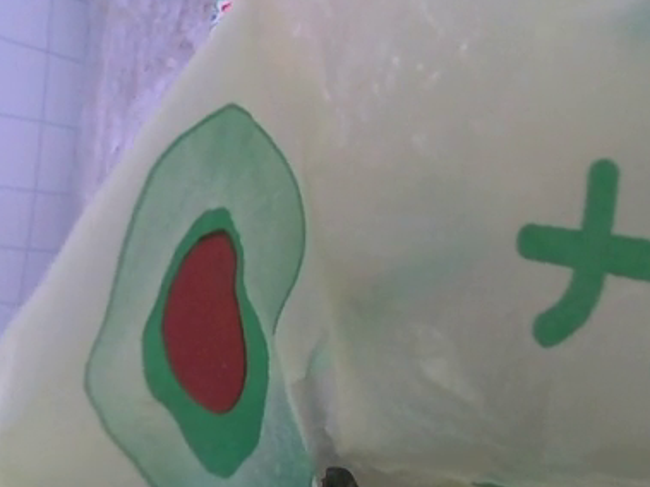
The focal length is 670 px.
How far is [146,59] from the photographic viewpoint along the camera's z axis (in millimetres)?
600

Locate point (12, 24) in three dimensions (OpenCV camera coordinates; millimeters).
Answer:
(-366, -256, 777)

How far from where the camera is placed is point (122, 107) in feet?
2.094

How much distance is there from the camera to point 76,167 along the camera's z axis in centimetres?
74.3

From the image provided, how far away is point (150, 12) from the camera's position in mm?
604

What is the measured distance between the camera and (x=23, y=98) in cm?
78.1

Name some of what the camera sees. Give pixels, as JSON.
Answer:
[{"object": "printed film", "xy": [522, 191]}]

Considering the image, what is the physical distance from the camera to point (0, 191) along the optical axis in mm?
763

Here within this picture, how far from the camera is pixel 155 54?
0.581m

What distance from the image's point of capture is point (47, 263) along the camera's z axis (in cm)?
79.3

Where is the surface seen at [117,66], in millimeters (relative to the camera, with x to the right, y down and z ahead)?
(-206, -176, 661)
